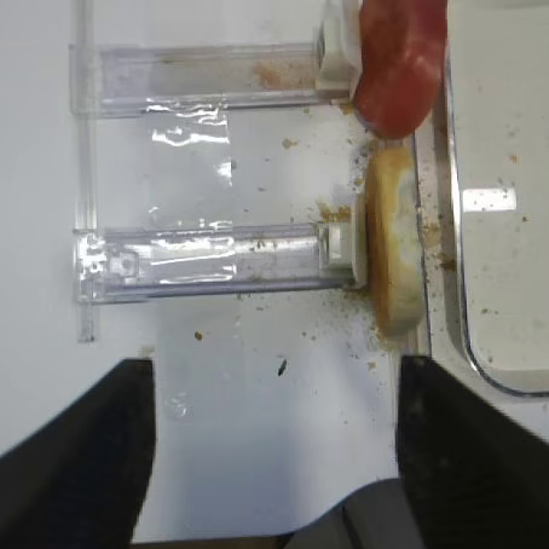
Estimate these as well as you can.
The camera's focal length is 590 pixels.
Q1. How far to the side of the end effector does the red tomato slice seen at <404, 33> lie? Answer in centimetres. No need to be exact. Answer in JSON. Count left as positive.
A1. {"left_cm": -6}

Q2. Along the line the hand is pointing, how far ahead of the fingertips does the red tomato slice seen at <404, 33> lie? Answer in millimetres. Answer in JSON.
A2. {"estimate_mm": 187}

